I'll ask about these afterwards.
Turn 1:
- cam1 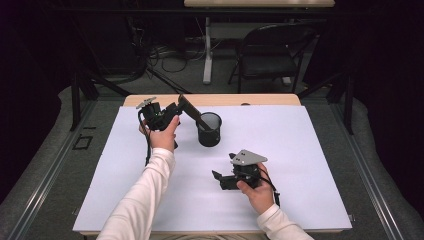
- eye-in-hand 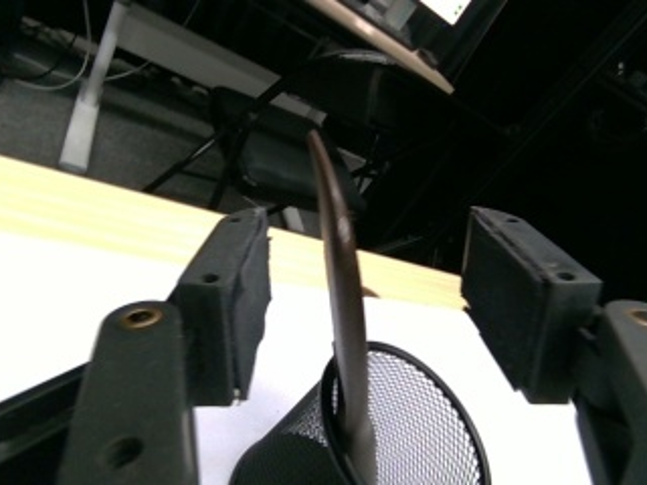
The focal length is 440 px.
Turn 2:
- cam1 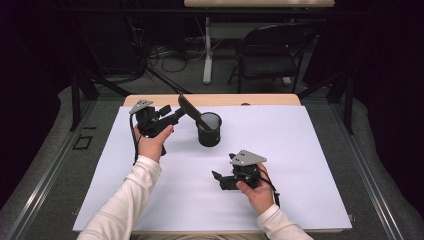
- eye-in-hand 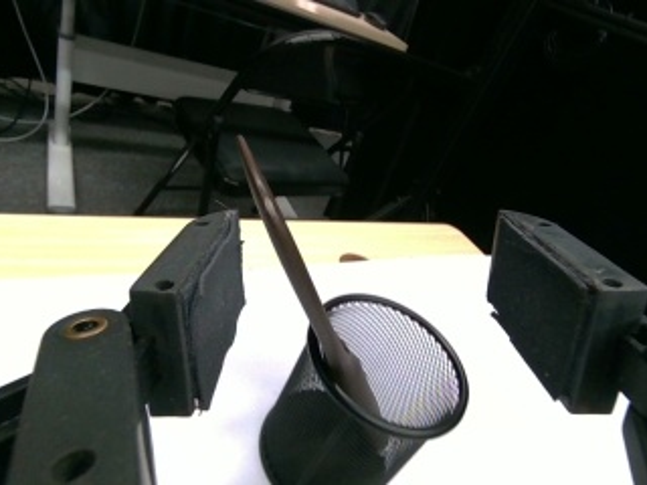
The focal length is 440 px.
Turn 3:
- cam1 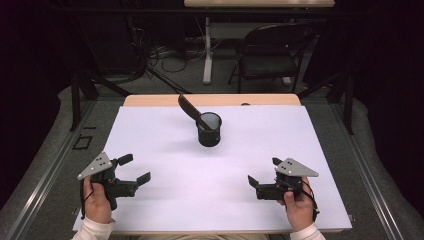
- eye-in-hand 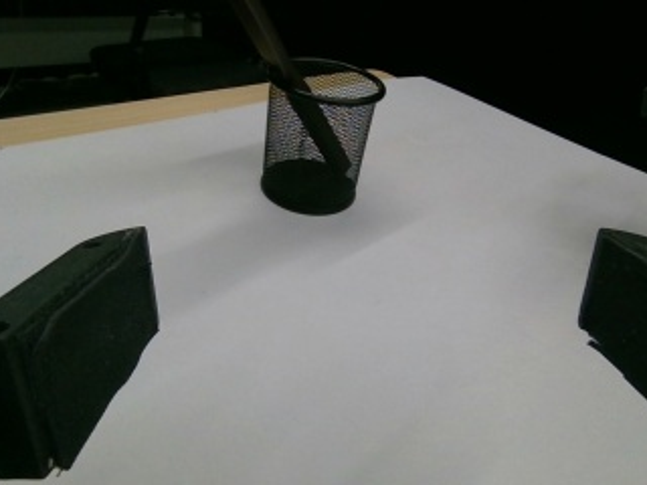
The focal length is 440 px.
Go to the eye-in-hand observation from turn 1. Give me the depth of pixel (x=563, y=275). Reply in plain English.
Pixel (x=563, y=275) has a depth from the camera of 77 mm.
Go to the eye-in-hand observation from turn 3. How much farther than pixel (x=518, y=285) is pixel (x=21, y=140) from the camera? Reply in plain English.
The extra depth of pixel (x=21, y=140) over pixel (x=518, y=285) is 83 mm.
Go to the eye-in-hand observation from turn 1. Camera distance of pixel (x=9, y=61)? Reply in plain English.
The distance between the lens and pixel (x=9, y=61) is 1425 mm.
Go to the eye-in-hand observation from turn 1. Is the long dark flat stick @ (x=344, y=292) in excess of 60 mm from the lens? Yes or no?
Yes
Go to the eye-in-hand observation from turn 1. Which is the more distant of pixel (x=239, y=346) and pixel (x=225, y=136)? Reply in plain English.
Comparing how far pixel (x=239, y=346) and pixel (x=225, y=136) are from the camera, the farther is pixel (x=225, y=136).
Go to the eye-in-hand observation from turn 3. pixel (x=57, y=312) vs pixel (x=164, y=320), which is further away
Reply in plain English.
Of pixel (x=57, y=312) and pixel (x=164, y=320), the one sitting further away is pixel (x=164, y=320).
